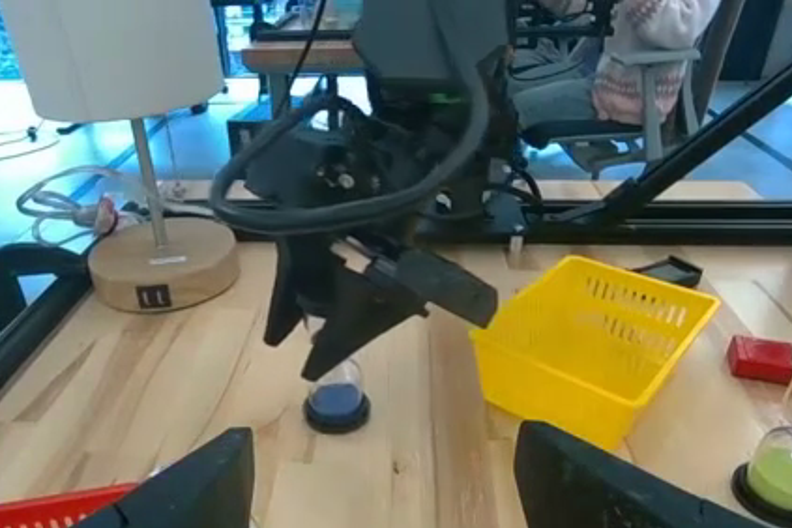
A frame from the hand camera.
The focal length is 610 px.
> How far must I translate sideways so my jaws align with the basket near <581, 347> in centimeters? No need to be exact. Reply in plain English.
The side-to-side move that centers the gripper on the basket near <581, 347> is 18 centimeters right.
> Quick check: fingertips to the basket near <581, 347>, along the approach axis, how far in centimeters? No need to be exact. Reply in plain English.
The forward offset of the basket near <581, 347> from the gripper's fingertips along the approach axis is 35 centimeters.
